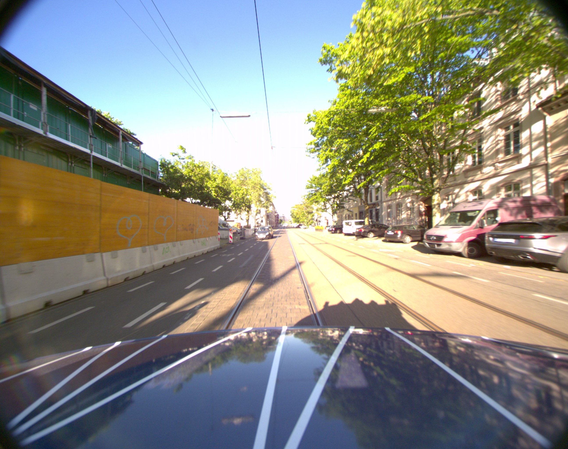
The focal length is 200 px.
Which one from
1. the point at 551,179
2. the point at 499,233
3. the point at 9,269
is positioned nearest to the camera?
the point at 9,269

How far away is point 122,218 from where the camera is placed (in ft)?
21.0

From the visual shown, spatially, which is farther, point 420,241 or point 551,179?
point 420,241

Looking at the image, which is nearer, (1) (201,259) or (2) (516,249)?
(2) (516,249)

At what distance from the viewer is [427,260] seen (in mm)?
8807

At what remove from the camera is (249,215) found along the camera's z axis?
230 ft

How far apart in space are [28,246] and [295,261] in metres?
7.67

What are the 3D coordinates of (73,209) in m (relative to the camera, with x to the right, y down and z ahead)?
(-5.20, -0.42, 4.89)

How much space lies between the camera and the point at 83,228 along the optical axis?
5.13 meters

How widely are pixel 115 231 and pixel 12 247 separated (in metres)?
2.33

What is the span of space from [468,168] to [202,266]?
19.6 meters

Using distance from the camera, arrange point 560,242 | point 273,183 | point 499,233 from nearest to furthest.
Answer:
point 560,242
point 499,233
point 273,183

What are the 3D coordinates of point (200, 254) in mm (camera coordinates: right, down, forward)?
(-5076, 1682, 11973)

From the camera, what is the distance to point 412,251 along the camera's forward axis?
11680 millimetres

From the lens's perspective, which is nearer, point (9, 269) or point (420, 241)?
point (9, 269)

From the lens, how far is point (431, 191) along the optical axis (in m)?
12.3

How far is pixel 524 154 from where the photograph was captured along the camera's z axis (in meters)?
11.6

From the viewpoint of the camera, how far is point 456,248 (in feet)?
27.8

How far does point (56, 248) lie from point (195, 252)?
696 cm

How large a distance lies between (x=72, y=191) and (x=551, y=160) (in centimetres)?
2001

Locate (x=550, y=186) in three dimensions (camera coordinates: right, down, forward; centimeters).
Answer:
(1386, -208, 1041)

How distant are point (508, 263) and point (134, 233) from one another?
13521 millimetres

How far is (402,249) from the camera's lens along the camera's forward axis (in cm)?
1269
